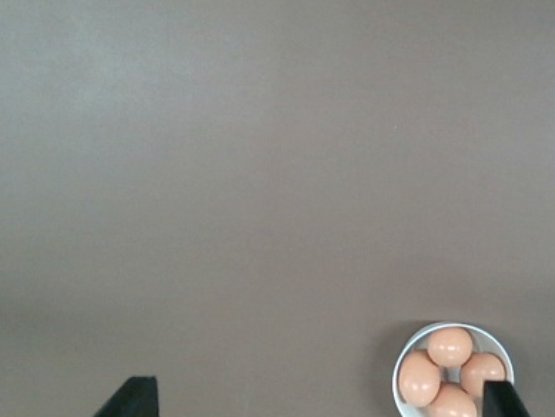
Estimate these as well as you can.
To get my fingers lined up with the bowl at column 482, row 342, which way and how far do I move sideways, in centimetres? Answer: Around 13.7 centimetres to the right.
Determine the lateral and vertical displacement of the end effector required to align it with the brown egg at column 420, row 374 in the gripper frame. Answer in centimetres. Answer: Shift 7.0 centimetres to the right and 15.9 centimetres down.
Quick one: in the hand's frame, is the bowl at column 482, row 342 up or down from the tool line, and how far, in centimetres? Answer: The up/down move of the end effector in its own frame that lines it up with the bowl at column 482, row 342 is 13.8 centimetres down.
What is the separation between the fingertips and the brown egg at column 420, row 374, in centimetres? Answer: Roughly 39.2 centimetres.
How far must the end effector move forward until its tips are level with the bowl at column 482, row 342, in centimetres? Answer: Approximately 37.8 centimetres.
